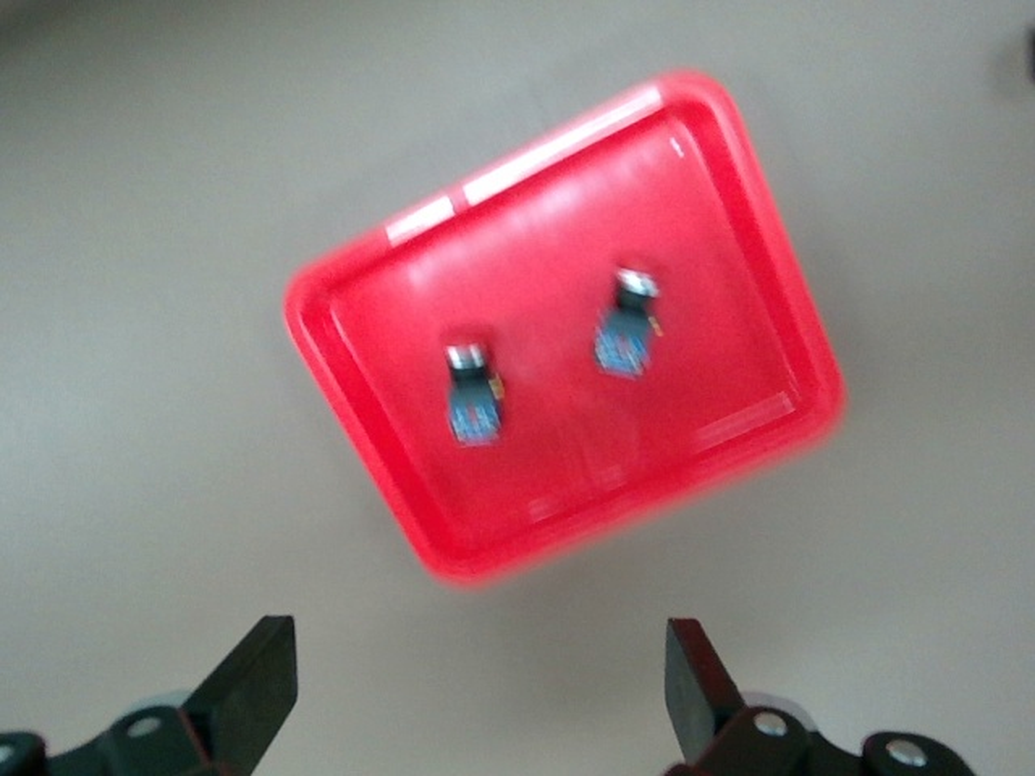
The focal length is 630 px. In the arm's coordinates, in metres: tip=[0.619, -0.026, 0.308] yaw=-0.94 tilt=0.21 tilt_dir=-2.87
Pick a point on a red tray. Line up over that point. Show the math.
Red tray: pixel (649, 185)
Going straight down, the gripper lands at: (538, 361)
Offset right in the image ~ 0.077 m
Offset up in the image ~ 0.123 m
Image right, in the arm's axes = (cos(yaw), sin(yaw)) = (cos(-0.94), sin(-0.94)) = (0.590, -0.808)
Image up, in the arm's axes = (-sin(yaw), cos(yaw)) = (0.808, 0.590)
Move = offset right * image right + offset up * image up = 0.077 * (0.590, -0.808) + 0.123 * (0.808, 0.590) = (0.145, 0.010) m
Target = tip + move = (0.619, -0.026) + (0.145, 0.010) = (0.764, -0.016) m
Length of the move = sqrt(0.145**2 + 0.010**2) = 0.145 m
Lined up before moving (within 0.02 m)? 0.145 >= 0.02, so no
